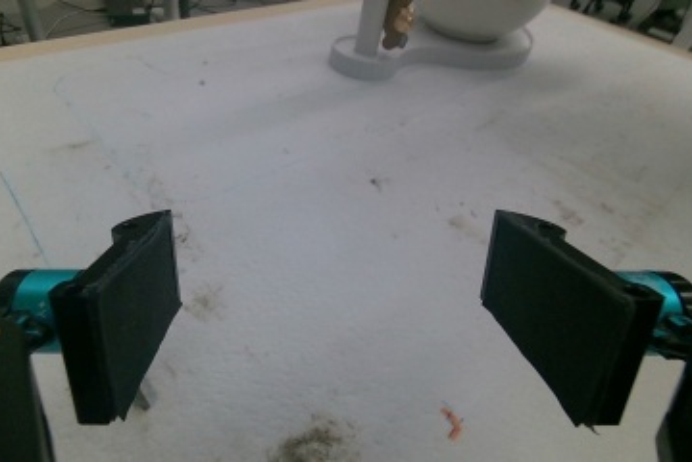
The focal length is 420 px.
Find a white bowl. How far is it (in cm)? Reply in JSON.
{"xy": [468, 20], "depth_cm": 36.7}
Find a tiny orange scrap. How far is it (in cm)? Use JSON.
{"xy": [454, 418], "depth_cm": 15.3}
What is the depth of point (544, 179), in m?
0.269
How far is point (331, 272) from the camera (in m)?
0.196
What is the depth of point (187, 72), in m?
0.321
